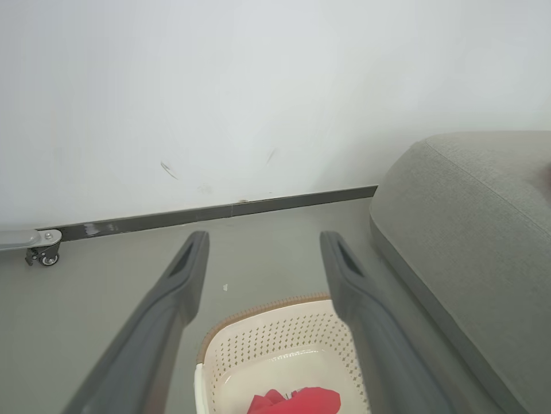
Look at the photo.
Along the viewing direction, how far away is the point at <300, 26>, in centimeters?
The point at <300, 26> sits about 53.9 cm away.

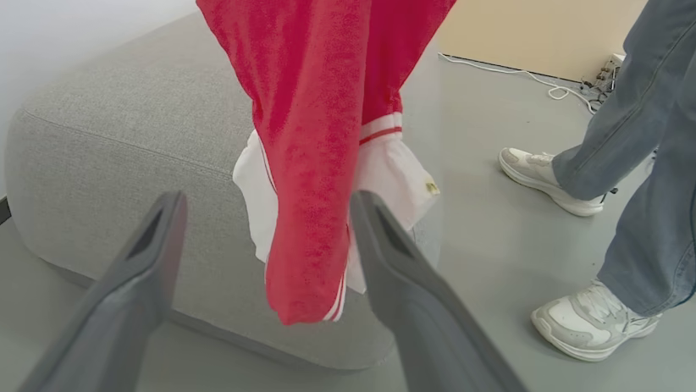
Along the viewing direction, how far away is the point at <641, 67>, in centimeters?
The point at <641, 67> sits about 90.9 cm away.

